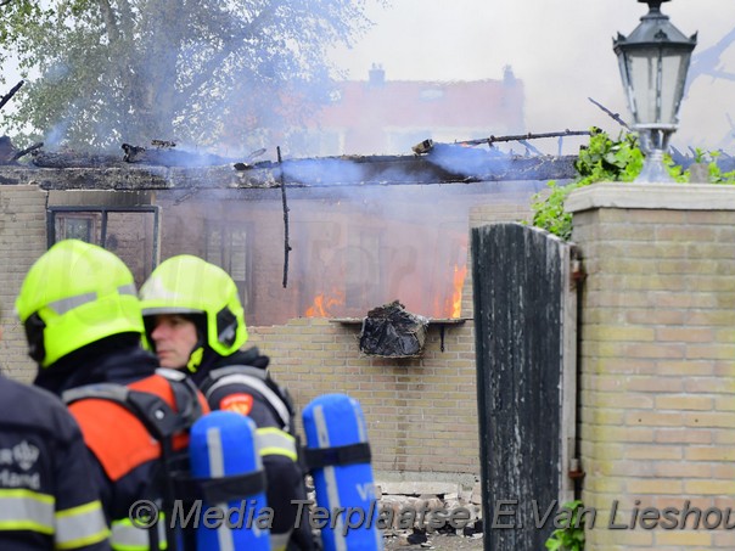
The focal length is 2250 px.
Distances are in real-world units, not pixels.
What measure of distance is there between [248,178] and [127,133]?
27.5 meters

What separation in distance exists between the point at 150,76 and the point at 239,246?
18.8 m

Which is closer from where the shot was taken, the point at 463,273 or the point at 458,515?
the point at 458,515

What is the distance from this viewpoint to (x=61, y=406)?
5.69m

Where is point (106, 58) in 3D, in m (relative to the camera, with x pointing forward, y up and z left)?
(54.02, 5.20, 6.27)

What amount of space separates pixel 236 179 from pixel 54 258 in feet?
67.1

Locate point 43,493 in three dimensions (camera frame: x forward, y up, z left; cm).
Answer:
(564, -55, 81)

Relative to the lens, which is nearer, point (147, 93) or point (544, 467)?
point (544, 467)

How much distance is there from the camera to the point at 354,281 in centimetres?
3591

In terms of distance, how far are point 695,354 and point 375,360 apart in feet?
49.2

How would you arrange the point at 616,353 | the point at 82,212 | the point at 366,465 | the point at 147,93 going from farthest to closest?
the point at 147,93, the point at 82,212, the point at 616,353, the point at 366,465

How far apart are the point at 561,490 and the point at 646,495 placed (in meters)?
0.64

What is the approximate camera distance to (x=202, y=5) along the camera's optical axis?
5406 cm

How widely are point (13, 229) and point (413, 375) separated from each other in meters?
6.22

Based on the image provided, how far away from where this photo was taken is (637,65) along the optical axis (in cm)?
1088

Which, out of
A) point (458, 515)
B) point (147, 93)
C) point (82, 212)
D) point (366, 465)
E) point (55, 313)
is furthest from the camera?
point (147, 93)

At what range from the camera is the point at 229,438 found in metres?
6.50

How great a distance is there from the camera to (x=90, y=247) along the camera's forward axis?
691 cm

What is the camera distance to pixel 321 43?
57.9 m

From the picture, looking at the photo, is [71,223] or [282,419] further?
[71,223]

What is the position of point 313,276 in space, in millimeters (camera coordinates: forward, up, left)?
(35405, -19, 852)

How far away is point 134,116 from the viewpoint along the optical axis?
53.6m

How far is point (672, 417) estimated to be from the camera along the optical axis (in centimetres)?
1013
